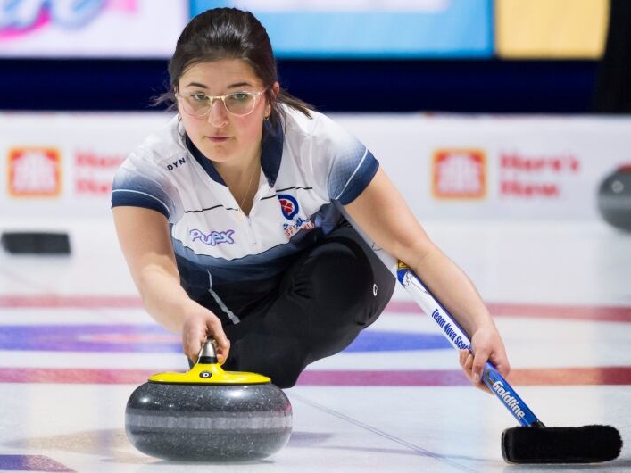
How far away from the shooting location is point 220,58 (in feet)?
17.9

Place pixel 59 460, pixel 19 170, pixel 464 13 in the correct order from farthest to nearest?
pixel 464 13, pixel 19 170, pixel 59 460

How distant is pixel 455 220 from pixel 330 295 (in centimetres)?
1441

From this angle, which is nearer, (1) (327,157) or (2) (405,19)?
(1) (327,157)

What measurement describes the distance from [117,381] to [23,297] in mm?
4378

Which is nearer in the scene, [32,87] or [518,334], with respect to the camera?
[518,334]

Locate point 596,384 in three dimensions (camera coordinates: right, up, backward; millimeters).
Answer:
(765, -402, -7351)

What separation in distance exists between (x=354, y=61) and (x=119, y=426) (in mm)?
20466

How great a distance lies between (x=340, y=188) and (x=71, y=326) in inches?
161

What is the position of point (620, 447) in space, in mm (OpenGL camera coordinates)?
(588, -407, -5203)

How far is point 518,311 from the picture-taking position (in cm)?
1106

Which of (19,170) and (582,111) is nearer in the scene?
(19,170)

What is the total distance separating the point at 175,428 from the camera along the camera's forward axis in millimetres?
4891

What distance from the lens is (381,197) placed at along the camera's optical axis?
585 centimetres

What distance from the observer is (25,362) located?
7.95 m

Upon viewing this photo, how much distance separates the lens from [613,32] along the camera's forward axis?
76.7 feet

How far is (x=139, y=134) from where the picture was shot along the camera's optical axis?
2063cm

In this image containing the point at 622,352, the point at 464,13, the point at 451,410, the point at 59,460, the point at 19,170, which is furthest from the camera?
the point at 464,13

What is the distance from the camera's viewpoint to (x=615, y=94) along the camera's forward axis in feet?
75.9

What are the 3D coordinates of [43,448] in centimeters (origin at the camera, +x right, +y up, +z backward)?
(-54, -42, -536)

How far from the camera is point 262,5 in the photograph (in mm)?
23938

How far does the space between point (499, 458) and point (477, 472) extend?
33 cm

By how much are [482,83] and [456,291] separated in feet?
68.9
